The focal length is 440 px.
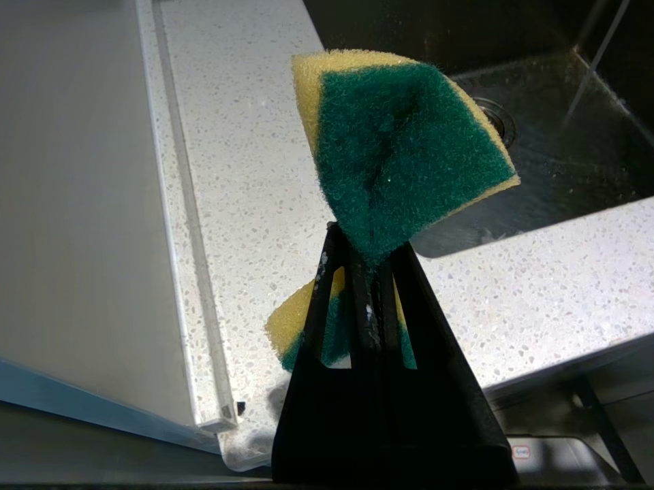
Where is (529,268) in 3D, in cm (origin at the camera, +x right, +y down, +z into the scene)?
(15.2, 1.8, 33.0)

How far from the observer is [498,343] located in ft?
1.00

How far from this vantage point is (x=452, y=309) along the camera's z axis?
316 mm

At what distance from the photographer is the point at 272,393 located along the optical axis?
0.974ft

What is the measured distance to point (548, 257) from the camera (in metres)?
0.33

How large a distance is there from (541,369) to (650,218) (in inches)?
6.28

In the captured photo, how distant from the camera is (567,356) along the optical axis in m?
0.30

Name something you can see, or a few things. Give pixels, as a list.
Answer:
- green-and-yellow sponge (407, 149)

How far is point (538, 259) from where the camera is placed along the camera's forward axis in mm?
333

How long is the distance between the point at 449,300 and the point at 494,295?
3.4 cm

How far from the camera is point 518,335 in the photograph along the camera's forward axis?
0.31 m

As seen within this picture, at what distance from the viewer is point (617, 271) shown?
0.33m

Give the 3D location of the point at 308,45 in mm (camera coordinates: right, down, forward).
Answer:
(-19, -210, 466)
